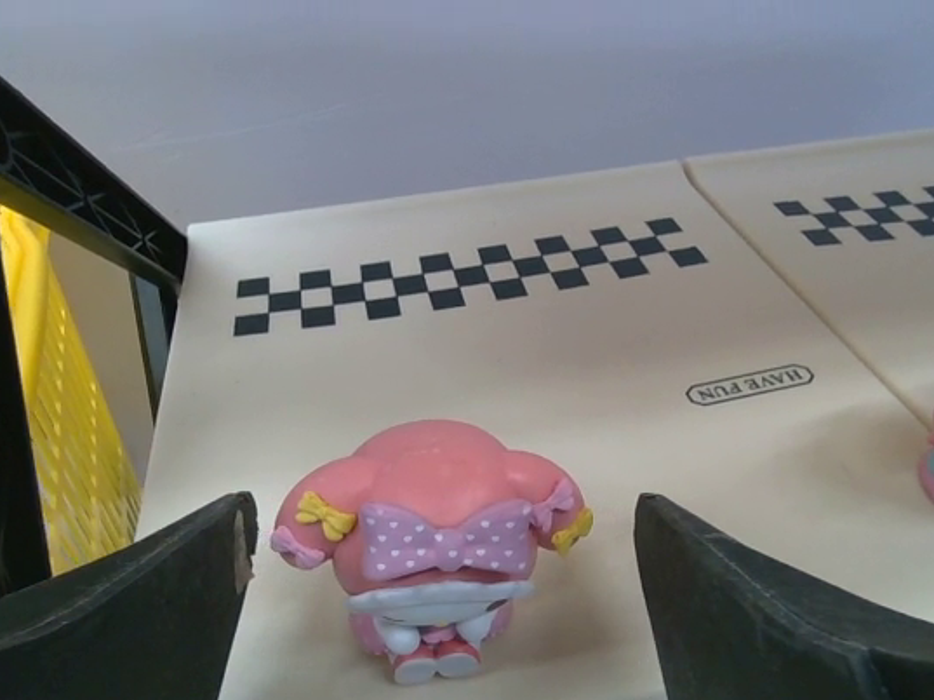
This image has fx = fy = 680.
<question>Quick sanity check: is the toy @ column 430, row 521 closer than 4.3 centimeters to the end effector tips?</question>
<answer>Yep</answer>
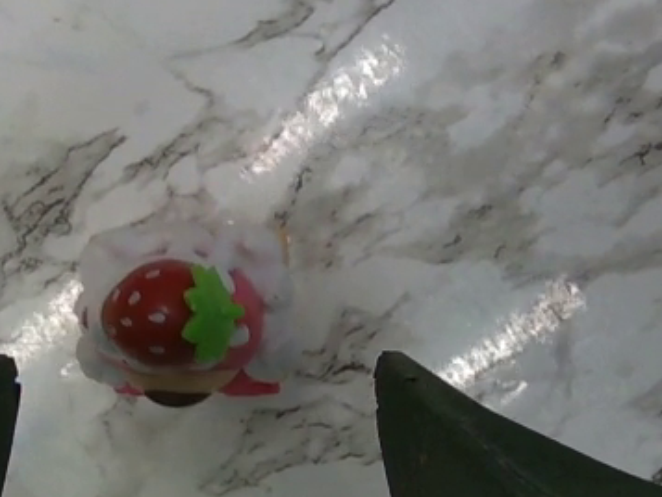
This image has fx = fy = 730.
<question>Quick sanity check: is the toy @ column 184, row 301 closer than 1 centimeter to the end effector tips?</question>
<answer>Nope</answer>
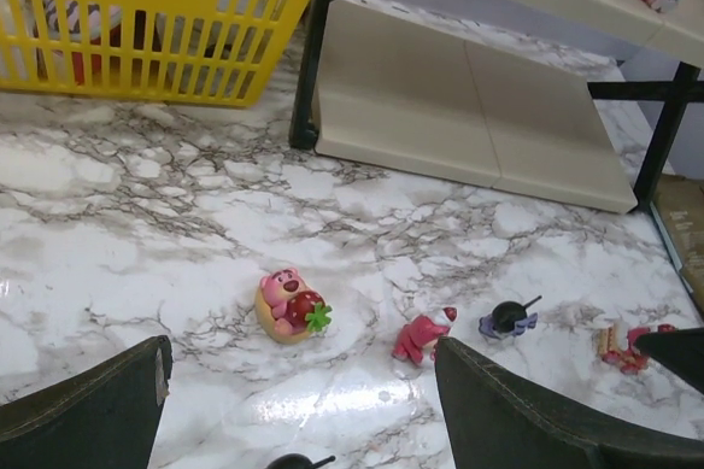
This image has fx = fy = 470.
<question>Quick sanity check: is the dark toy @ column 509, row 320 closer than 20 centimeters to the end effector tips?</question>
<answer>Nope</answer>
